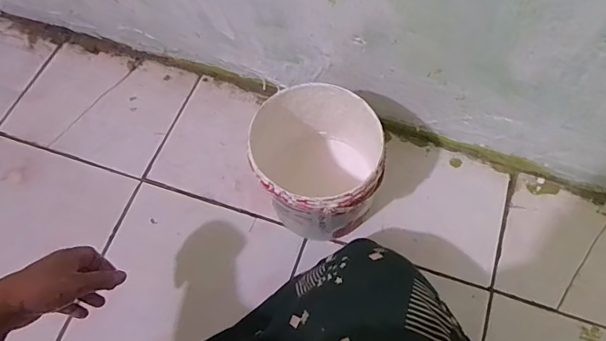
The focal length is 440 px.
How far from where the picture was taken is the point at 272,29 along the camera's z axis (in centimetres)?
67.2

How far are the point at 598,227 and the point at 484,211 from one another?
7.40 inches

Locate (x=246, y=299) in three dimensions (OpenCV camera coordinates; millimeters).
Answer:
(-83, 194, 675)

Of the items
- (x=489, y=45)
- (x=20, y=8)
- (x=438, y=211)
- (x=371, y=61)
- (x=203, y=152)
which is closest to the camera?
(x=489, y=45)

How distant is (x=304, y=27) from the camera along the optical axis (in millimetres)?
620

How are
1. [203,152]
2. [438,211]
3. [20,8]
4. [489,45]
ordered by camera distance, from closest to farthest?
1. [489,45]
2. [438,211]
3. [203,152]
4. [20,8]

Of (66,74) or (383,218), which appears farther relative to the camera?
(66,74)

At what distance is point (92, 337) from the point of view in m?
0.69

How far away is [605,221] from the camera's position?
0.68 m

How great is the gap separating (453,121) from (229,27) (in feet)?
1.27

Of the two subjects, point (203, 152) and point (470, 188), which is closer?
point (470, 188)

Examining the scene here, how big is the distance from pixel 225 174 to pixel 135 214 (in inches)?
6.13

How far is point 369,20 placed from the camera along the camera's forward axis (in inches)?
21.96

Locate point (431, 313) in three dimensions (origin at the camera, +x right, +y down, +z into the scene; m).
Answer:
(0.145, 0.160, 0.482)

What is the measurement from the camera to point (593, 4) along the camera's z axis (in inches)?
15.59

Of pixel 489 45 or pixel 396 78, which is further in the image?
pixel 396 78

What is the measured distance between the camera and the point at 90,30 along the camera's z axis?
88.4cm

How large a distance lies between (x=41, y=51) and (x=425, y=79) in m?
0.74

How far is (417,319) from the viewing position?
1.554 feet

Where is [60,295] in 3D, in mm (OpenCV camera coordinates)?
(-242, 126, 472)

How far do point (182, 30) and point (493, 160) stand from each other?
586 mm

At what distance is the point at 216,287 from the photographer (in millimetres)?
693

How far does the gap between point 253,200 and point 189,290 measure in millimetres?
171
